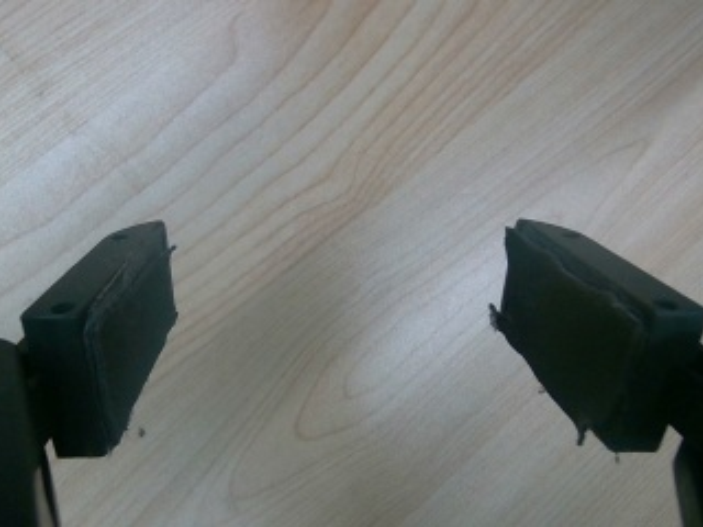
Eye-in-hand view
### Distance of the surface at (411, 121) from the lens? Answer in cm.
Approximately 18.1cm

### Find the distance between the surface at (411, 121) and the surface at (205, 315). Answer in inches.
Approximately 4.1in

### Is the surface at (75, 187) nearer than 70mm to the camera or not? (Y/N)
N

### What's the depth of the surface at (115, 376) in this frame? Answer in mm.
Approximately 75mm

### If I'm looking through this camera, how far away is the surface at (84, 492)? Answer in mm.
Approximately 150mm

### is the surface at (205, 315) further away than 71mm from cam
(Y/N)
Y

